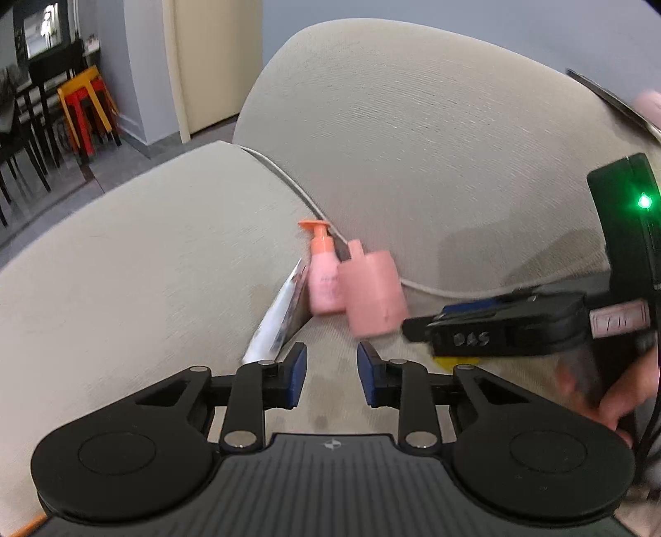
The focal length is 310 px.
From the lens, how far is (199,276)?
287 millimetres

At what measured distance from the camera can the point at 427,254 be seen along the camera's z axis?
0.274 metres

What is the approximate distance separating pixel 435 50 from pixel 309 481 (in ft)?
1.083

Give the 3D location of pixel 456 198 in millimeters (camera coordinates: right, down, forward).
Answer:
(101, -66, 241)

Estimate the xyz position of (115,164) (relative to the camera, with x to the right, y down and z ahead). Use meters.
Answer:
(-1.195, -0.612, 1.282)

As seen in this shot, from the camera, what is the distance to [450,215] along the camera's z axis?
9.79 inches

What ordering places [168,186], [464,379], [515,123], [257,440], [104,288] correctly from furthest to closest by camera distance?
[168,186], [104,288], [515,123], [464,379], [257,440]

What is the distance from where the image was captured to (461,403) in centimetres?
8.5

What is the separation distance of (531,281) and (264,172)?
311 millimetres

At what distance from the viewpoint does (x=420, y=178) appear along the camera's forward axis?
25.7 cm

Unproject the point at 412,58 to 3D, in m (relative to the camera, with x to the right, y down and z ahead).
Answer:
(0.075, -0.214, 0.242)

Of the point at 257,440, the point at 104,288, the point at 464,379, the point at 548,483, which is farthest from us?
the point at 104,288

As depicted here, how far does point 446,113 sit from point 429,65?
5.9 centimetres

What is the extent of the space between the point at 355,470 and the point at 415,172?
0.829 ft

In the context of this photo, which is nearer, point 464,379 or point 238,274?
point 464,379

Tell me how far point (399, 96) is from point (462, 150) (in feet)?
0.275

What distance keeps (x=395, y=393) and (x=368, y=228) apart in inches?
8.89

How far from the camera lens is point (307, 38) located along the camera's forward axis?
308 mm

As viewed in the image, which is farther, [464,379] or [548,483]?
[464,379]

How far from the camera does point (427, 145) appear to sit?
0.803ft

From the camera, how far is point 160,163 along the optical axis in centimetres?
126.7

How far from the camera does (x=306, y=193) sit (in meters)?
0.344

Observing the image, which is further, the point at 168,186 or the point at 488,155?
the point at 168,186
